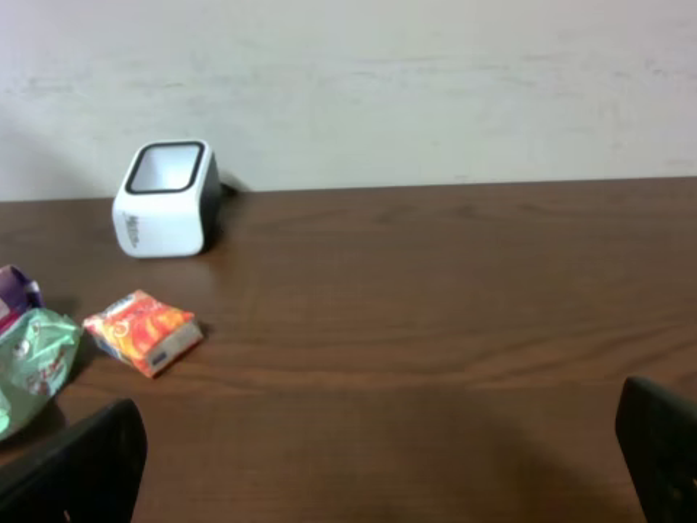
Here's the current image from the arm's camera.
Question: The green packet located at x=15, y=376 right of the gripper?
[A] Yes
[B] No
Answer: [B]

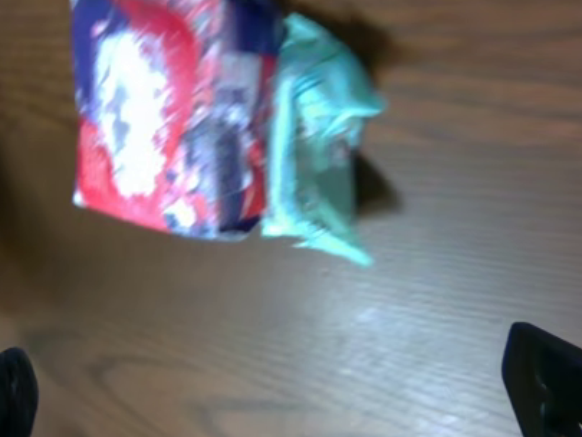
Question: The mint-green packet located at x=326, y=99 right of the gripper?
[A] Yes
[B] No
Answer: [A]

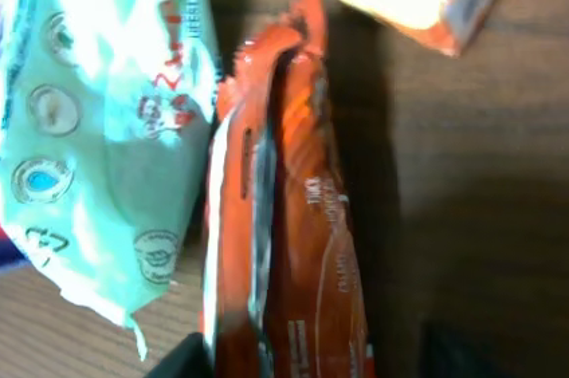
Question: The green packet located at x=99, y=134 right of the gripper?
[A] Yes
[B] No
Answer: [B]

